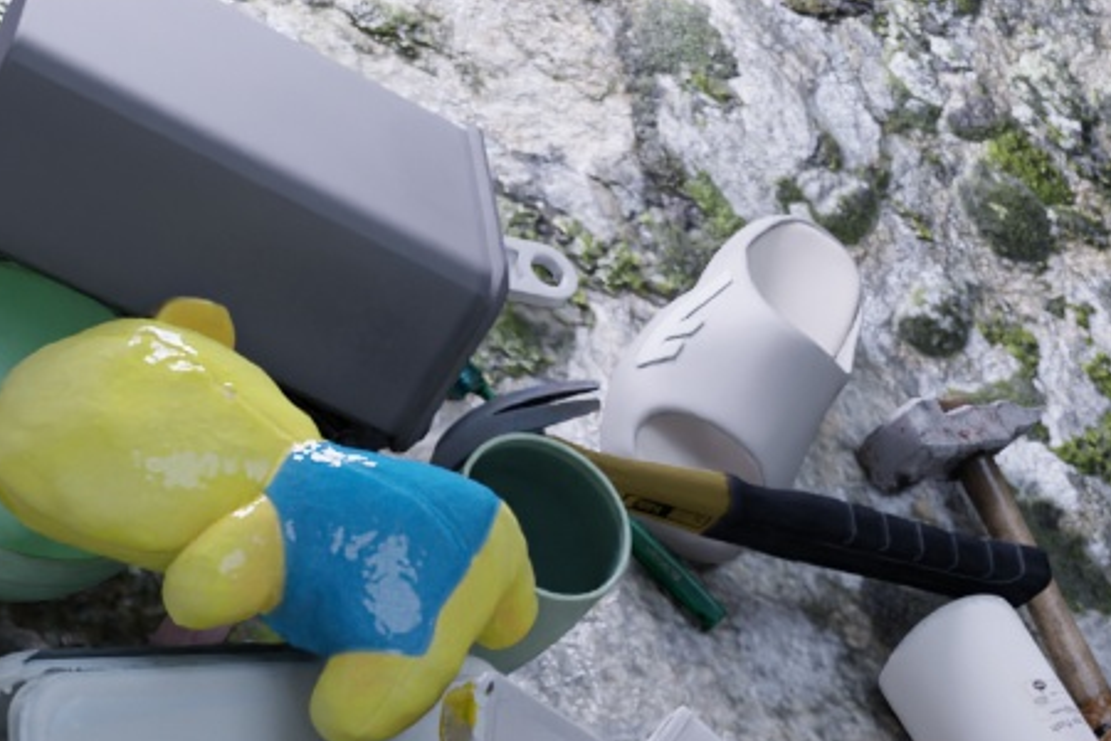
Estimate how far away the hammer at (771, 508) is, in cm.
106.7
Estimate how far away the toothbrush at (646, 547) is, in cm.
110.2
